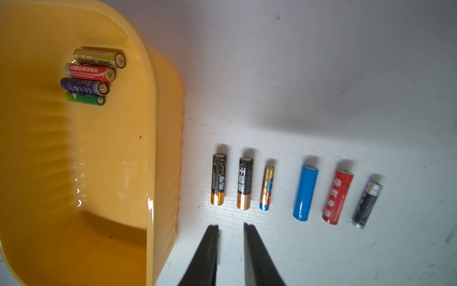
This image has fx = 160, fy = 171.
Q: I'm trying to aim at the red battery at column 343, row 177 — tell me the sideways and up/down shift.
(A) 9.9 centimetres right and 0.1 centimetres up (B) 9.9 centimetres left and 0.1 centimetres up
A: (A) 9.9 centimetres right and 0.1 centimetres up
Q: Would moving the gripper 8 centimetres in its pointing direction leave it still before the red battery at column 343, row 177?
(A) Yes (B) No
A: (B) No
Q: Along the direction of approach, how far does the dark blue battery at column 308, row 177 lie ahead of the tips?
(A) 1.9 centimetres (B) 3.8 centimetres (C) 5.4 centimetres (D) 2.7 centimetres
A: (C) 5.4 centimetres
Q: Does the dark blue battery at column 308, row 177 appear on the left or right relative to the tool tip?
(A) right (B) left
A: (A) right
